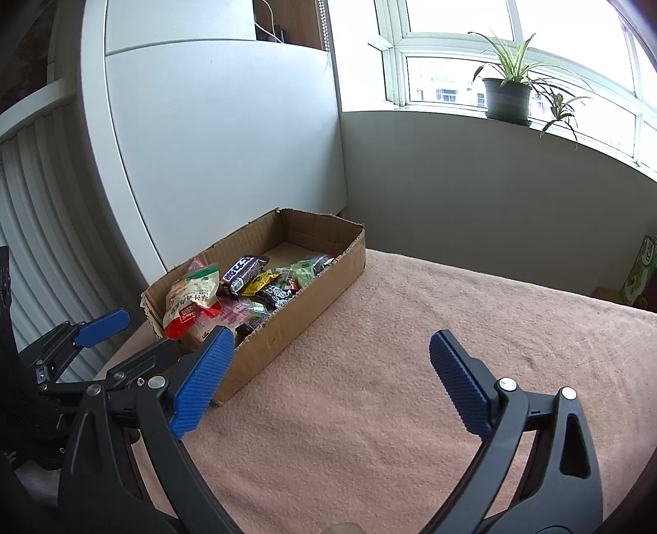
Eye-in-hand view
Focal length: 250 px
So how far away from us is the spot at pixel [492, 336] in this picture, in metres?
0.219 metres.
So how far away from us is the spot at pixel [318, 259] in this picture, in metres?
0.307 metres.
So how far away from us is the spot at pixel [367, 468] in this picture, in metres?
0.138 metres.
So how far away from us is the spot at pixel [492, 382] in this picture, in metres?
0.063 metres.
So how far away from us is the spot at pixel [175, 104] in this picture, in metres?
0.269 metres.
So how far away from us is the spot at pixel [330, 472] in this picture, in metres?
0.138 metres.
